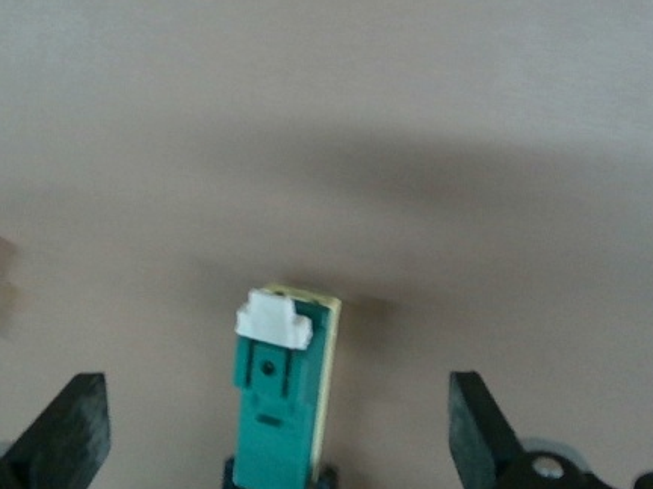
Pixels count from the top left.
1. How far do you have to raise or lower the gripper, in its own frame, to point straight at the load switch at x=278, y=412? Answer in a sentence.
For the arm to point straight at the load switch at x=278, y=412, its up/down shift in the end effector's frame is 3.5 inches down.
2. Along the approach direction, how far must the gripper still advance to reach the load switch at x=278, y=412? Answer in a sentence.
In the pointing direction, the distance still to close between the jaws and the load switch at x=278, y=412 is 6.1 inches.
